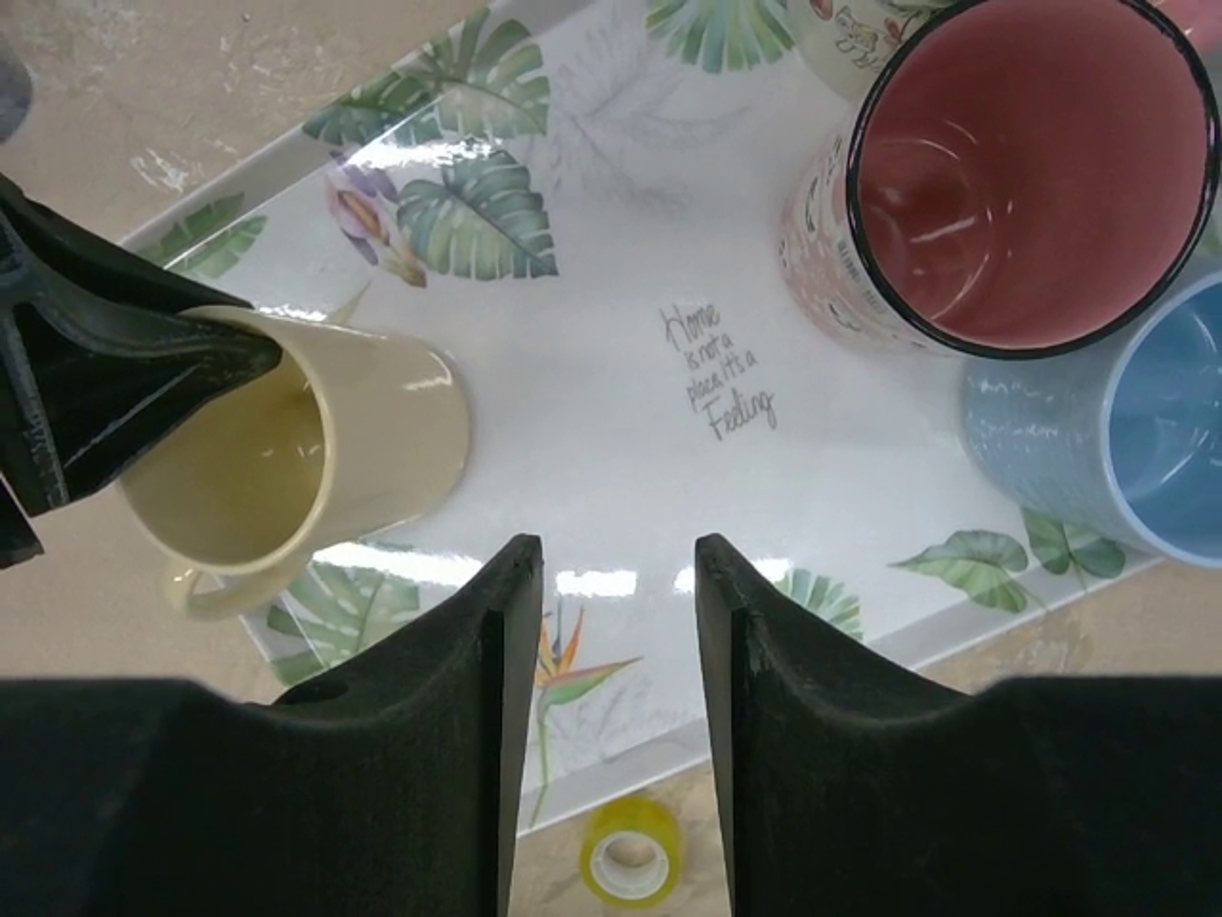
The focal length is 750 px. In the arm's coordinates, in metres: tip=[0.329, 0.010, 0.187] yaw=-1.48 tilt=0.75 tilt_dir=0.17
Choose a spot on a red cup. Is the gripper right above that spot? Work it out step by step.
Red cup: at (1012, 199)
Going straight down, the gripper lands at: (651, 447)
Error right in the picture ~ 0.126 m
Error up in the picture ~ 0.091 m
Picture right, in the arm's axes = (cos(yaw), sin(yaw)) = (cos(-1.48), sin(-1.48)) = (0.091, -0.996)
Picture up, in the arm's axes = (-sin(yaw), cos(yaw)) = (0.996, 0.091)
Move = error right * picture right + error up * picture up = 0.126 * (0.091, -0.996) + 0.091 * (0.996, 0.091) = (0.102, -0.117) m
Target = tip + move = (0.329, 0.010) + (0.102, -0.117) = (0.431, -0.107) m
Length of the move = sqrt(0.102**2 + (-0.117)**2) = 0.155 m
Lined up (within 0.02 m)? 0.155 >= 0.02, so no
